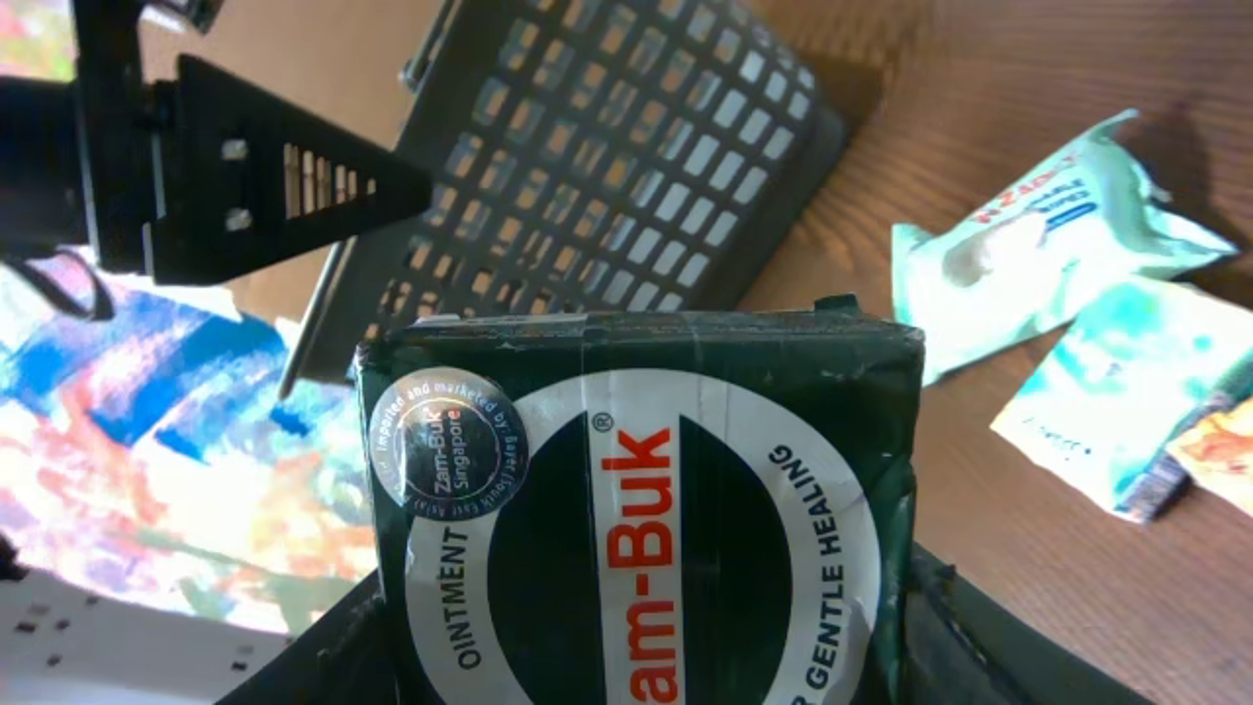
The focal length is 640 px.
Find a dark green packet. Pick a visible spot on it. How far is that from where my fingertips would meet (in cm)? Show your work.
Where the fingertips would meet: pixel (619, 583), depth ≈ 9.5 cm
Dark green packet: pixel (658, 566), depth ≈ 7.4 cm
Ahead = object depth − fingertip depth = 7.4 − 9.5 = -2.1 cm
Right of the fingertips ≈ 0.5 cm
Down from the fingertips ≈ -1.0 cm
Distance = √(ahead² + right² + down²) = √((-2.1)² + 0.5² + (-1.0)²) = 2.4 cm
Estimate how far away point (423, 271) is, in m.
0.41
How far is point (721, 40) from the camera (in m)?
0.39
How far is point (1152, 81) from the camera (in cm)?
27.6
